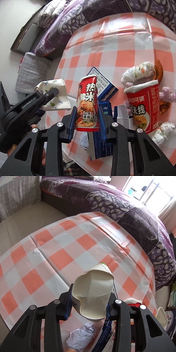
how far away is the crumpled paper at pixel (82, 337) from the camera in this shot
In inches, please. Digits only.
Answer: 5.1
distance camera the bed at pixel (116, 207)
In inches, please. Digits only.
Answer: 15.7
the depth at the spot at pixel (125, 221)? In inches, please. Digits only.
Answer: 16.0
Depth to the spot at pixel (112, 314), please. In inches, please. Digits only.
Answer: 2.5
Is it the case that the crushed white cup at pixel (94, 295) lies farther from the camera than the checked-cloth tabletop at pixel (62, 252)? Write 1 for yes and 0 for no.
Answer: 0
Where along the depth axis is the spot at pixel (82, 253), counting from the camera? In inches, please. Digits only.
Answer: 10.6
Which sits further from the lens, the spot at pixel (80, 204) or the spot at pixel (97, 213)?
Answer: spot at pixel (80, 204)
Which has the larger depth value, the spot at pixel (16, 253) or the spot at pixel (137, 238)?
Answer: spot at pixel (137, 238)
